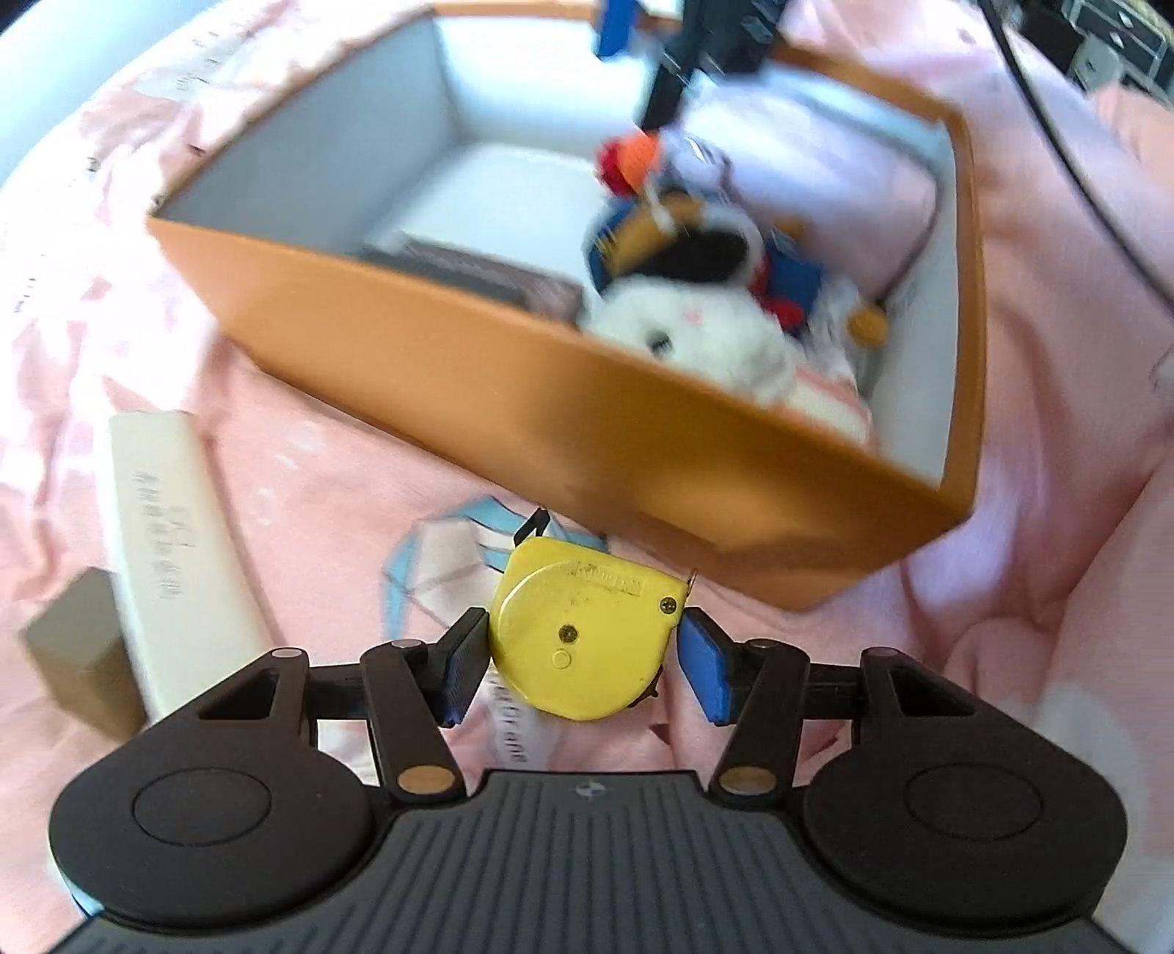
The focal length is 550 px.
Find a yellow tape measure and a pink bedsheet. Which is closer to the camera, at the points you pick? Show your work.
Yellow tape measure: pixel (587, 638), depth ≈ 13.3 cm
Pink bedsheet: pixel (308, 470), depth ≈ 21.1 cm
Compare the depths: 13.3 < 21.1
Answer: yellow tape measure
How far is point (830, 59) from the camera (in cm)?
16.9
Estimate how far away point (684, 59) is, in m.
0.157
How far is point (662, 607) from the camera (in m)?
0.137
